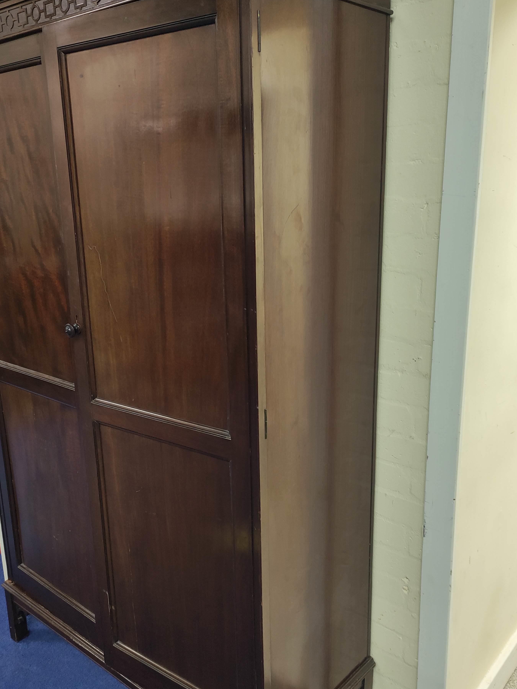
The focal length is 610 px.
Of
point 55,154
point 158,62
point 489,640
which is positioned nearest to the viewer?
point 158,62

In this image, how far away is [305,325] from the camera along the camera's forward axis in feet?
4.28

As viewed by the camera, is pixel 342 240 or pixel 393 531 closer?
pixel 342 240

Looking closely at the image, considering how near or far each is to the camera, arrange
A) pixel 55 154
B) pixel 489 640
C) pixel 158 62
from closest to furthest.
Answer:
pixel 158 62 < pixel 55 154 < pixel 489 640

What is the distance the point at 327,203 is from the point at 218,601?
939 mm

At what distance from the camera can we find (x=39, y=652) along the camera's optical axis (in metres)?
2.09

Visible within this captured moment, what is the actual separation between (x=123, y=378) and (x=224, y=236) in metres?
0.49

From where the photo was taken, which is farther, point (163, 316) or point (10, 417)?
point (10, 417)

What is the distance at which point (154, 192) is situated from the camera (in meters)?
1.31

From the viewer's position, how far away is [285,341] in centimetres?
126

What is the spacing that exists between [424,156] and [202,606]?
118 centimetres

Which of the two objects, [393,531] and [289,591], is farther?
[393,531]

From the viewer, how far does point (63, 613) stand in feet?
6.24

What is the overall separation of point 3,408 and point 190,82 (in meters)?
1.25

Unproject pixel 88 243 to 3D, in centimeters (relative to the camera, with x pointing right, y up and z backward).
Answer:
(-41, 24, -147)

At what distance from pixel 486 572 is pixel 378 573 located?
31cm

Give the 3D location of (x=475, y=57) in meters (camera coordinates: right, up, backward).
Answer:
(0.46, 0.60, -1.32)

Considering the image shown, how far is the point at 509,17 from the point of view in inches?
53.5

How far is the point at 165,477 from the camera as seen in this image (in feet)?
4.76

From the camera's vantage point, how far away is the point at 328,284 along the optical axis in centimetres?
136

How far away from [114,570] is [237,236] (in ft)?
3.35

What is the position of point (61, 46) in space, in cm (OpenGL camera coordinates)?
(-44, 67, -138)

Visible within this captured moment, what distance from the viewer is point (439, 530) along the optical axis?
1552mm
